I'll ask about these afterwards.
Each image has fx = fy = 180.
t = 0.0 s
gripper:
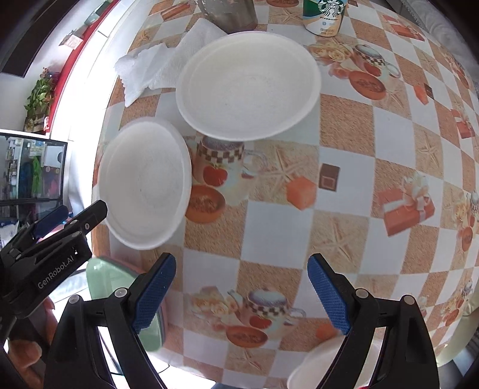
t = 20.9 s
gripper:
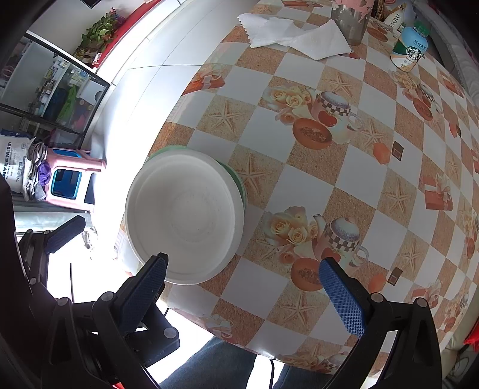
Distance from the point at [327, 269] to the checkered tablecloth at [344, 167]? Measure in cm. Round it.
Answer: The distance separating the checkered tablecloth at [344, 167] and the point at [327, 269] is roughly 17 cm.
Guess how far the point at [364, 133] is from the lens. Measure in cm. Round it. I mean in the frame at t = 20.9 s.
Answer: Along the camera's viewing axis, the point at [364, 133] is 20 cm out.
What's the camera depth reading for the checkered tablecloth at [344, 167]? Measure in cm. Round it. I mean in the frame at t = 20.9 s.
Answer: The distance between the camera and the checkered tablecloth at [344, 167] comes out to 21 cm.
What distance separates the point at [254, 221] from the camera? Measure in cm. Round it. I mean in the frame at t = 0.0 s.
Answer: The estimated depth of the point at [254, 221] from the camera is 21 cm.
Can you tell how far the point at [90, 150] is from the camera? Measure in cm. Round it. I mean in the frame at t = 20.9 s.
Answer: The z-distance from the camera to the point at [90, 150] is 105 cm.
